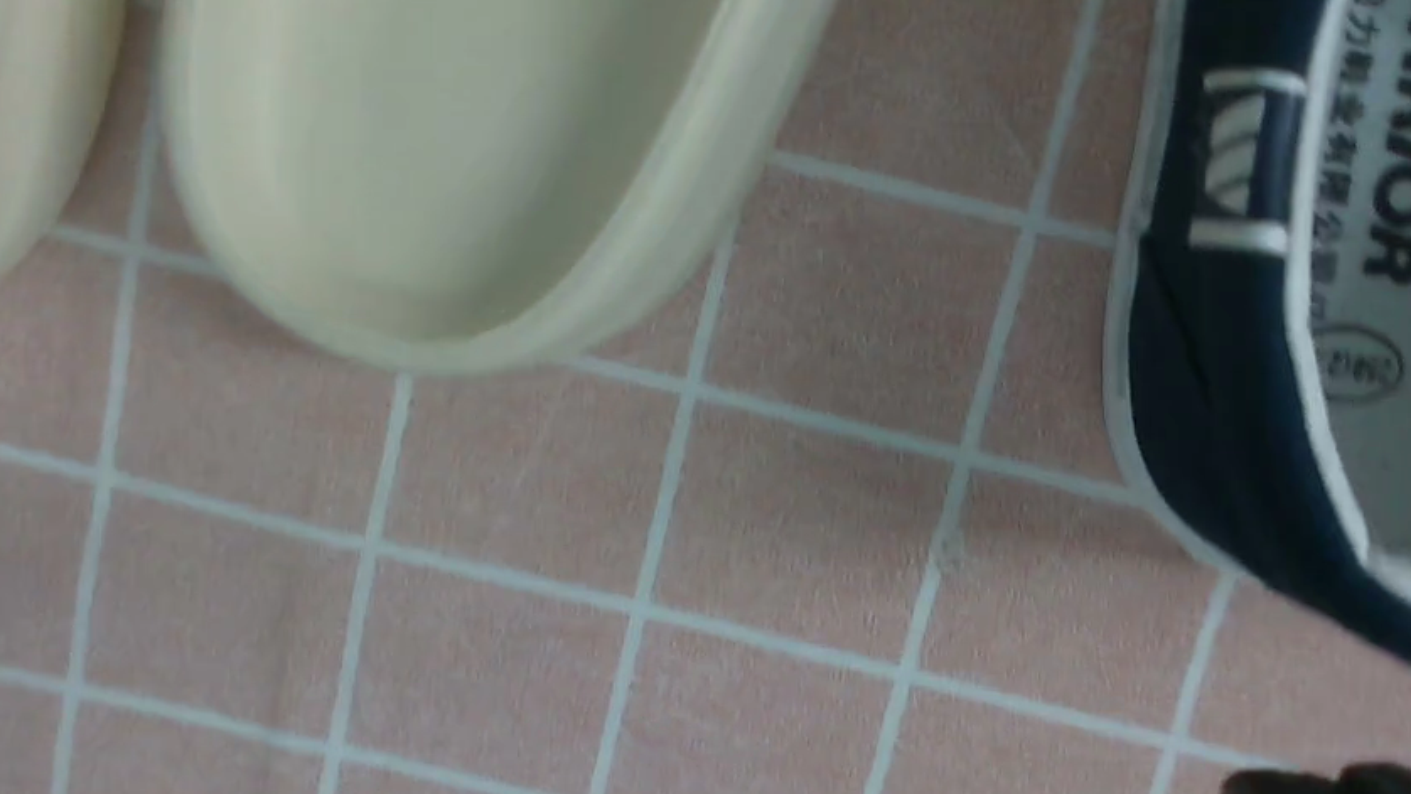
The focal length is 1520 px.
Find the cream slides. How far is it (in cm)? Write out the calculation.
Location: (444, 103)
Opposite edges: (166, 139), (772, 139)
Apparent size = 772 − 166 = 606 px
True size ≈ 9.3 cm
Depth = focal length × true size / apparent size = 1520 × 9.3 / 606 = 23.3 cm
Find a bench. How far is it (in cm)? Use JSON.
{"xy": [444, 710], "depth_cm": 28.6}
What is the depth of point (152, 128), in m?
0.266
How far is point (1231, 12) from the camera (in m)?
0.194
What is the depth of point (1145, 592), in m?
0.270
